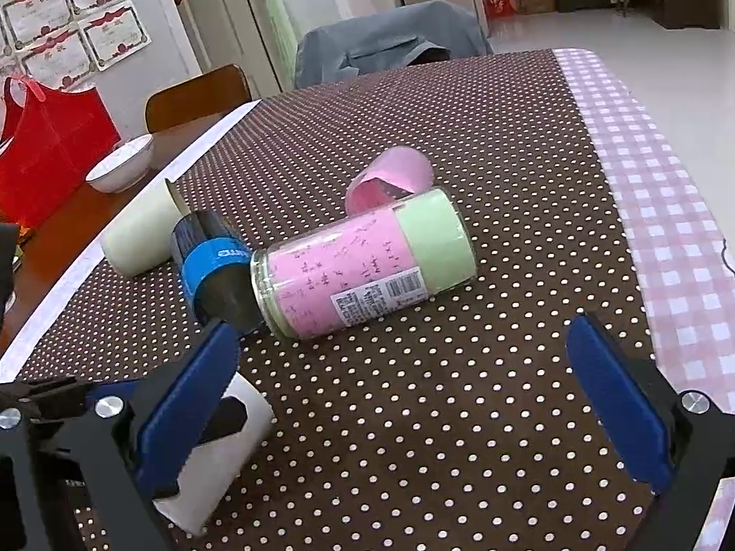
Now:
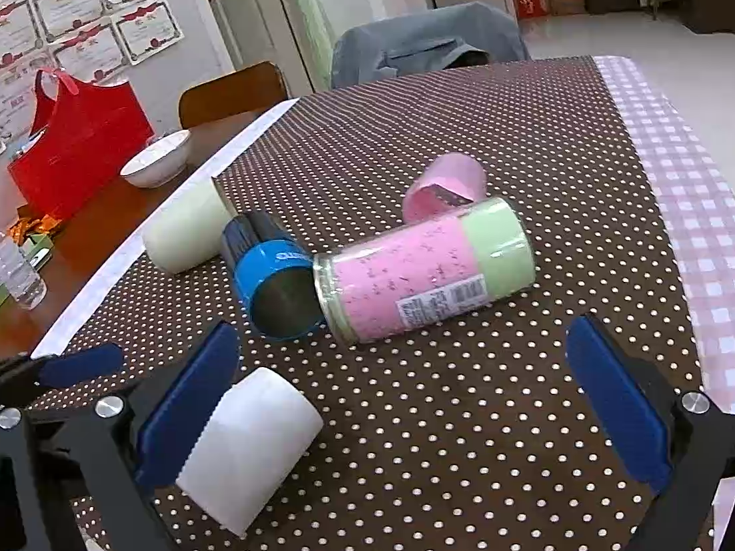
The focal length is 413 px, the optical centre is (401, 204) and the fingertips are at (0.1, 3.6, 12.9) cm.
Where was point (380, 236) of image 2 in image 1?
[318, 231]
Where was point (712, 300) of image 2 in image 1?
[669, 290]
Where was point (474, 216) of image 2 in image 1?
[410, 208]
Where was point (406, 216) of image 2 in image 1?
[347, 211]
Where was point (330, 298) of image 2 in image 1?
[266, 294]
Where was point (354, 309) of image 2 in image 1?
[289, 304]
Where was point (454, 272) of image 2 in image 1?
[388, 265]
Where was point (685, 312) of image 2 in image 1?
[639, 302]
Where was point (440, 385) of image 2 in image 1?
[381, 381]
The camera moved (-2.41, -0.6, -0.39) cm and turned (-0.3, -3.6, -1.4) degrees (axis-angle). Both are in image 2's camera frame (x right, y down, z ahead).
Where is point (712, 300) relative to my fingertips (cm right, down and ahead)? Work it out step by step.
Match in image 1: (669, 290)
Lens distortion: too large to triangulate
Depth by eye ~ 20.9 cm
Right of the camera ~ 20.4 cm
Down from the camera ~ 6.3 cm
Offset = (right, down, depth) - fingertips = (20.4, 6.3, 20.9) - (0.1, 3.6, 12.9) = (20.3, 2.7, 8.0) cm
If I closed now, would that point be between the fingertips? no
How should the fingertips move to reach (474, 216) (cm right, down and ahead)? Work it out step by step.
Match in image 1: (410, 208)
Lens distortion: small
With the camera's turn undone = (410, 208) rotated by (0.3, 3.6, 1.4) degrees = (436, 206)
Disparity in x = 436 - 474 = -38 px
Pixels from centre = 436 - 401 = 35 px
Depth = (focal length * move right - pixels from centre * move ahead) / disparity = (413 * (-2.41) - 35 * (-0.39)) / (-38) = (-995.33 - (-13.65)) / (-38) = -981.68 / (-38) = 25.8 cm
Right of the camera = (x - centre x) * depth / focal length = (474 - 401) * 25.8 / 413 = 4.6 cm
Down from the camera = (y - centre y) * depth / focal length = (216 - 204) * 25.8 / 413 = 0.7 cm
Offset = (right, down, depth) - fingertips = (4.6, 0.7, 25.8) - (0.1, 3.6, 12.9) = (4.5, -2.9, 12.9) cm
If I closed now, would that point be between the fingertips? no
